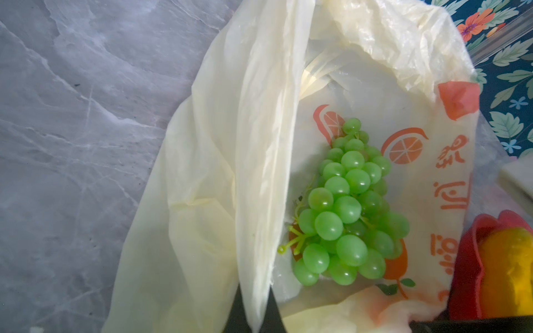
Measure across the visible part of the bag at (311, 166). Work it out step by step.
Physical size ~ 24.1 cm
Edges: (154, 166), (472, 166)
Size in pixels = 472 - 154 = 318 px
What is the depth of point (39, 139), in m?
0.123
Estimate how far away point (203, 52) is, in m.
0.203
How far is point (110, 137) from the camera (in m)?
0.139
